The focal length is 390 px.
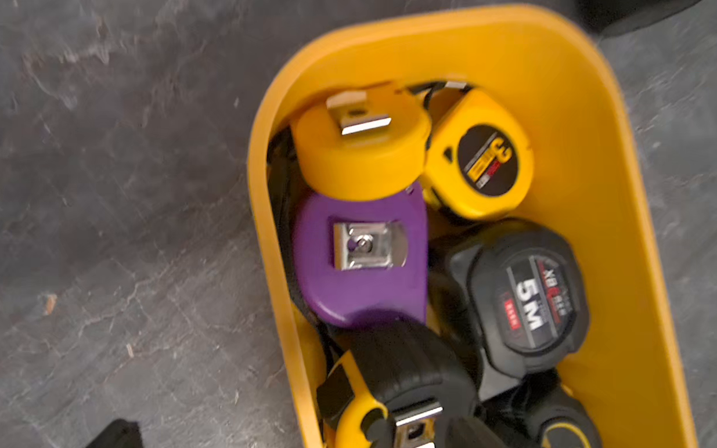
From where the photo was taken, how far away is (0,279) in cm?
14.0

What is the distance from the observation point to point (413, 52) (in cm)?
16.9

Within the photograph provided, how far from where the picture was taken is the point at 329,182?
16.0 centimetres

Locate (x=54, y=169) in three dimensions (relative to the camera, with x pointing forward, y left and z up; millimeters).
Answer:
(151, 135, 23)

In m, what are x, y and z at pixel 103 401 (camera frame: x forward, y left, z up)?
(0.155, 0.114, -0.075)

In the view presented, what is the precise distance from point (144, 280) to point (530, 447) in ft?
0.619

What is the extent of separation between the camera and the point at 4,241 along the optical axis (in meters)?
0.142

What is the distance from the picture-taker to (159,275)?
167 mm

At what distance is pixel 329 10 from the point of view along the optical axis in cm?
20.9

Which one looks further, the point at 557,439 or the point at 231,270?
the point at 557,439

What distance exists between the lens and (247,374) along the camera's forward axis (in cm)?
18.2

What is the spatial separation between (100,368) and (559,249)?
219 mm

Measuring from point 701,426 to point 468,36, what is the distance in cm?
29.8

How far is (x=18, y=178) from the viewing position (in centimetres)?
14.5

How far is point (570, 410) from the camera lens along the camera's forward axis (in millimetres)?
213

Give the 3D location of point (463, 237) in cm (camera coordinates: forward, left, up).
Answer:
(20.5, -4.9, -0.6)

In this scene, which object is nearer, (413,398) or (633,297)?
(413,398)

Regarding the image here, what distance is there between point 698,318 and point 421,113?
0.262 meters

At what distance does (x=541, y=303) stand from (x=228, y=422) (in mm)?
157

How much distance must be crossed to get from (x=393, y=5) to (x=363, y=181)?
0.118 metres
